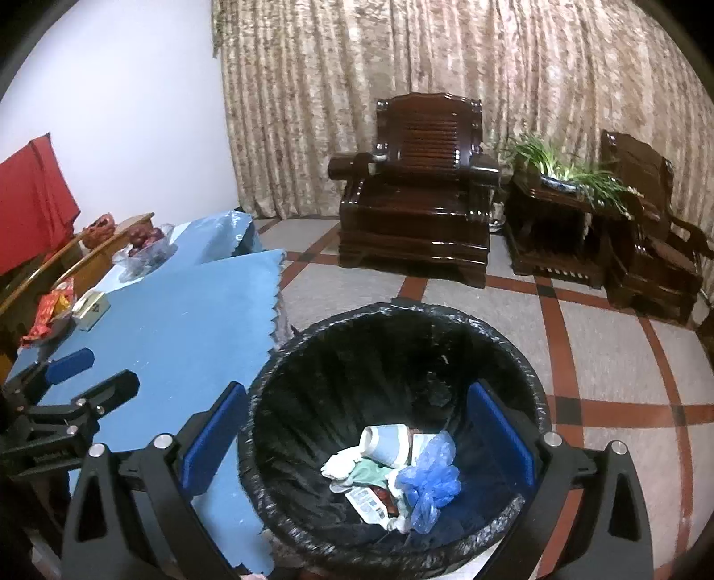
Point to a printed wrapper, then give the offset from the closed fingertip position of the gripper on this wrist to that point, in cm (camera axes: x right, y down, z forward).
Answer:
[368,502], offset (1.9, 30.5, 25.3)

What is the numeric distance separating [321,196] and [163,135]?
153.2 centimetres

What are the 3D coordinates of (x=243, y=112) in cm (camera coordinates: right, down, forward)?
(-106.6, -180.9, 196.0)

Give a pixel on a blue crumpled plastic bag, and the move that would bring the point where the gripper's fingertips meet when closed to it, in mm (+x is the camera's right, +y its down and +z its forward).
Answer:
[429,480], offset (102, 211, 189)

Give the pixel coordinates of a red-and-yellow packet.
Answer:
[47, 312]

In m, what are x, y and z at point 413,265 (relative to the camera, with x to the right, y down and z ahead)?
(0.319, -0.218, 1.516)

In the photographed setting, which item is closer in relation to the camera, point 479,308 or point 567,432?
point 567,432

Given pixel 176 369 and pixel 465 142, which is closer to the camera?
pixel 176 369

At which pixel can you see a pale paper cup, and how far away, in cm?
[384,443], 40.4 cm

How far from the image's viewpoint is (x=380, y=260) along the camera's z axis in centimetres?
159.7

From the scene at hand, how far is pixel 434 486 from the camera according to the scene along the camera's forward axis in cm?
30.7

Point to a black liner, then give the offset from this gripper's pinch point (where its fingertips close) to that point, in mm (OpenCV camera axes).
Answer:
(393, 353), offset (53, 37, 272)

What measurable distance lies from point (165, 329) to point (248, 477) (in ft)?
1.27

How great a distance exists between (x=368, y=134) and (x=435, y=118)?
0.57 meters

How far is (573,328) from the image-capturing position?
97.0 centimetres

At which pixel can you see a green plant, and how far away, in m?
[567, 174], 1.017 m

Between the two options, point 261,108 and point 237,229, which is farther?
point 261,108

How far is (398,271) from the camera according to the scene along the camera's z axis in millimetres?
1474

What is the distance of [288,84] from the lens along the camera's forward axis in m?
1.71

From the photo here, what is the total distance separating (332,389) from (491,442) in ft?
1.07

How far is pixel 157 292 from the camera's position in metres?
0.57

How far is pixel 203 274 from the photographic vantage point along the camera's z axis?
591 millimetres

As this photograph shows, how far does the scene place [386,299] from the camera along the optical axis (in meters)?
1.29
